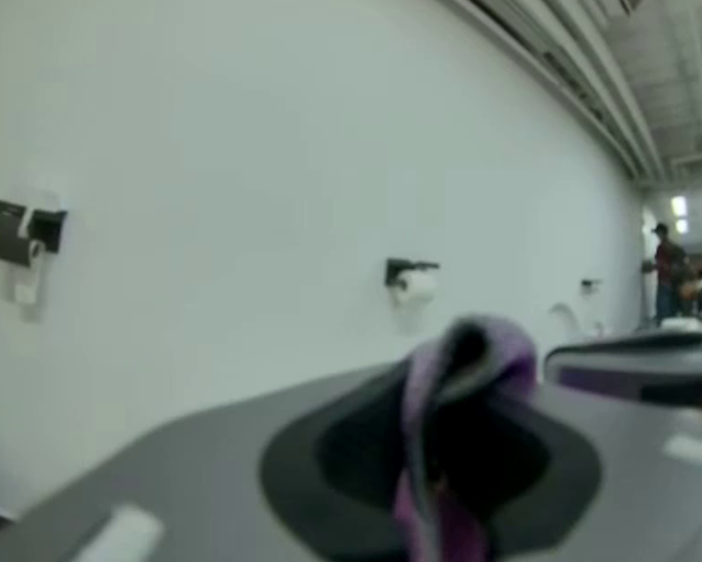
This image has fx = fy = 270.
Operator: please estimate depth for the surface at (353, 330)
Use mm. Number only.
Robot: 894
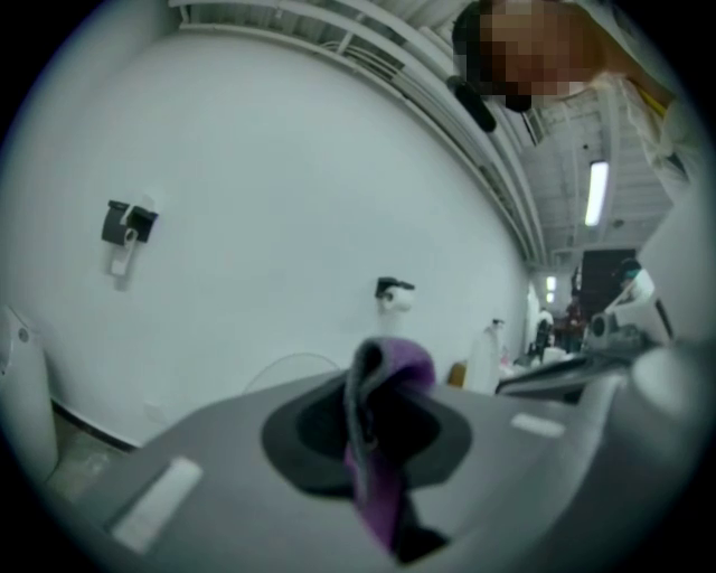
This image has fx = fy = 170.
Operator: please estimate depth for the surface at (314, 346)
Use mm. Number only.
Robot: 636
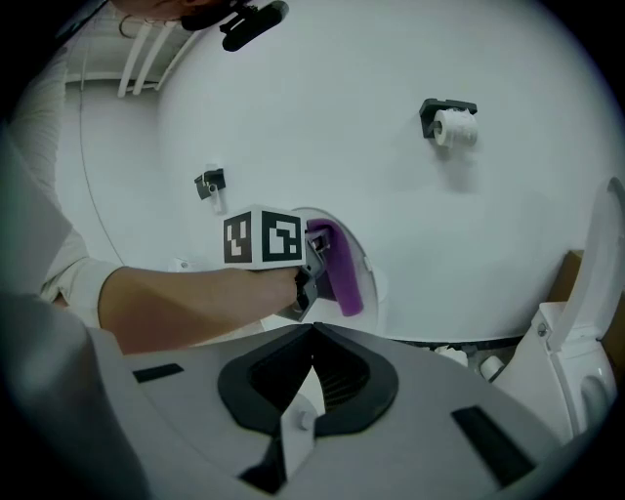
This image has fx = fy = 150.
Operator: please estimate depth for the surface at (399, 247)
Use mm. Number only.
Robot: 504
